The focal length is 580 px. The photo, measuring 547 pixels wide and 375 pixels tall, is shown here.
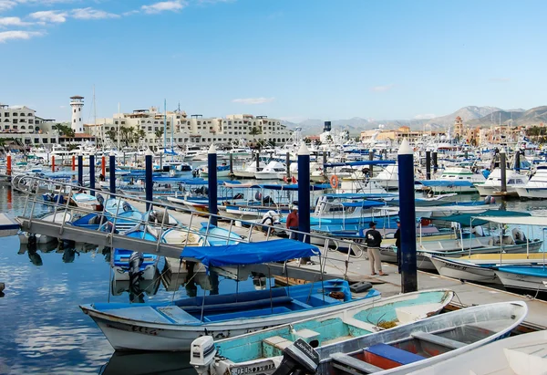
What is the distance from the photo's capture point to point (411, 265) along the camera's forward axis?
1662 cm

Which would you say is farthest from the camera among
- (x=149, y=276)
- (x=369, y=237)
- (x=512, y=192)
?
(x=512, y=192)

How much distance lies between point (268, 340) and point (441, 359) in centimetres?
351

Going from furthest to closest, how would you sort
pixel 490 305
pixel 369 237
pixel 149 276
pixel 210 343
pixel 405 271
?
pixel 149 276 → pixel 369 237 → pixel 405 271 → pixel 490 305 → pixel 210 343

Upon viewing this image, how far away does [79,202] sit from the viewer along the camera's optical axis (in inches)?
1661

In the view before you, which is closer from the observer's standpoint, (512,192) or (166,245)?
(166,245)

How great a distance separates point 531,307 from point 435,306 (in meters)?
3.03

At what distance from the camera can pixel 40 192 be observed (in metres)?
50.0

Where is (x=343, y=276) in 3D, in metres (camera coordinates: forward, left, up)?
(19.23, -2.29, -2.91)

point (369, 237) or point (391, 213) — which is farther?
point (391, 213)

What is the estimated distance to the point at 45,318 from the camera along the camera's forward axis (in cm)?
1797

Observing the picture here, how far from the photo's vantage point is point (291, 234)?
21891 millimetres

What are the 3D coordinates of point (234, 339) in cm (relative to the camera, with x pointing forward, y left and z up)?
(1183, 78, -308)

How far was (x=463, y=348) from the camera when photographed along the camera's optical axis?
10898mm

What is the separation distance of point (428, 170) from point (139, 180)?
3147 cm

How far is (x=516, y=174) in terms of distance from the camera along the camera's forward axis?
59844mm

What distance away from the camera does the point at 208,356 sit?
10766 mm

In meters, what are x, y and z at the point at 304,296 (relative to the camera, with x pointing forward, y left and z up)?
(15.88, -0.83, -2.97)

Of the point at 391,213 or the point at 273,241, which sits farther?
the point at 391,213

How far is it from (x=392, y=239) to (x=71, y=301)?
44.4 feet

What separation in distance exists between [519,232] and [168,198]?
26.8 metres

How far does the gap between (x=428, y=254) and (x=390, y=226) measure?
782cm

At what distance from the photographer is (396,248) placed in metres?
23.1
